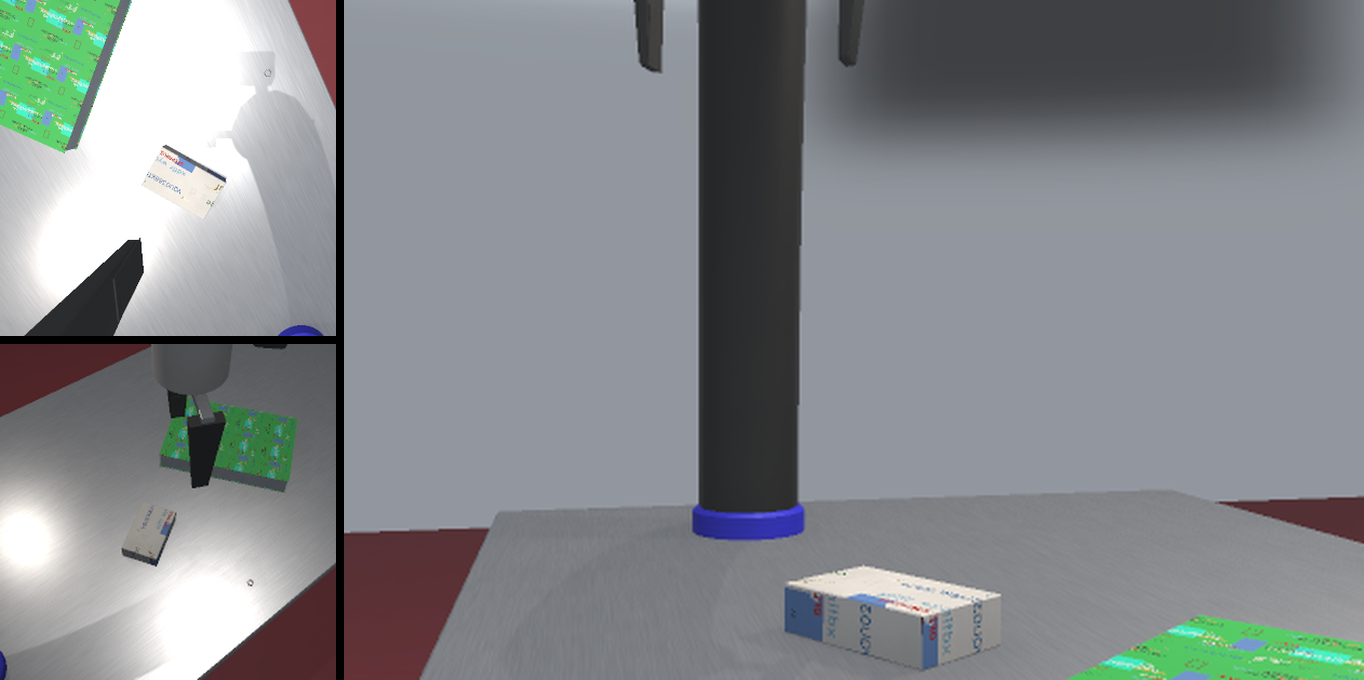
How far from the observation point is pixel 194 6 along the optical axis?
38.5 cm

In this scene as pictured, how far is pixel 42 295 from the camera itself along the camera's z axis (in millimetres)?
513

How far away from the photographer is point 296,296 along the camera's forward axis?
436 millimetres

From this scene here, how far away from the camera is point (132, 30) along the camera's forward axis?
407 millimetres

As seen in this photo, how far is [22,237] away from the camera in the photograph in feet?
1.63

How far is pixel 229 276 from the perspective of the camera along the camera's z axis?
0.45 meters

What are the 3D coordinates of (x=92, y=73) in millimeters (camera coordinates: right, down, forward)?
(-88, -118, 394)

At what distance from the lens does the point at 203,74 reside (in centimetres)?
39.9

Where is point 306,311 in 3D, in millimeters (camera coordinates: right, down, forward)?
(221, 228, 438)

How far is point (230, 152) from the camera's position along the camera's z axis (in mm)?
413

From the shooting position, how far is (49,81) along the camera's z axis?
0.41m

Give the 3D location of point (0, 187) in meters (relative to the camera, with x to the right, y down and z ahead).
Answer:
(-0.236, 0.028, 0.487)
